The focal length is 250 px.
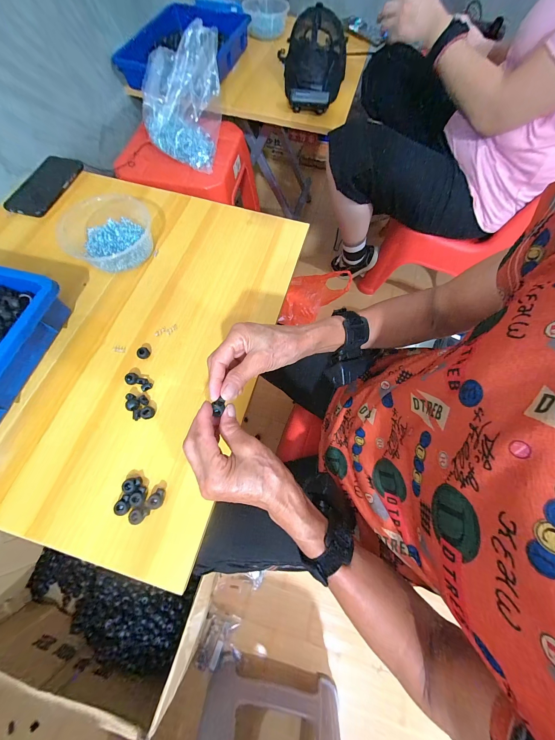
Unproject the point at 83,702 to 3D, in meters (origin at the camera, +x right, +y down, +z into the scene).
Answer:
(-0.334, 0.571, 0.479)

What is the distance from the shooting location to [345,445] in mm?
348

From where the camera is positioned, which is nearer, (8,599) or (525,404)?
(525,404)

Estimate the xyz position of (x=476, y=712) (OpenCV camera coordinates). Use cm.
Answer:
(13.3, 22.7, 17.9)

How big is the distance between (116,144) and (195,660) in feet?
3.95

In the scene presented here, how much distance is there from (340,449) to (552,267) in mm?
272

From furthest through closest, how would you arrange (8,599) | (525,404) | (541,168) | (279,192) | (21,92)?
(279,192) > (8,599) > (541,168) > (21,92) > (525,404)

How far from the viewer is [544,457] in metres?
0.13

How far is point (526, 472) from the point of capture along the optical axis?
0.13 metres

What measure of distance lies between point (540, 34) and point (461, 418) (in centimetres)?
71.6

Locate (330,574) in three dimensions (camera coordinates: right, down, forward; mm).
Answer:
(50, 191, 250)

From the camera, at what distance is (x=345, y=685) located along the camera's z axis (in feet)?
2.06

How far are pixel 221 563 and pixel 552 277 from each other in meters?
0.50

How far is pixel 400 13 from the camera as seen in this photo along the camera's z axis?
427 mm

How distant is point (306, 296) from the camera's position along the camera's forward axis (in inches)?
32.36

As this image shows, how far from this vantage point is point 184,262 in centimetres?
43.0

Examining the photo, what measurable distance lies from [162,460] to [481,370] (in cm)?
35.2

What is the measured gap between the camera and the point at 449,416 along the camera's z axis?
7.52 inches

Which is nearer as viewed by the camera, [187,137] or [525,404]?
[525,404]

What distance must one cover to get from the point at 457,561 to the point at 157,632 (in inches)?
27.06

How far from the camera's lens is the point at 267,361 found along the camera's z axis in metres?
0.27

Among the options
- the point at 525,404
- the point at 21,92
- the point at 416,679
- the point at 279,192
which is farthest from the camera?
the point at 279,192

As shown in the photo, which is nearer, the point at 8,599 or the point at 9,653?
the point at 9,653
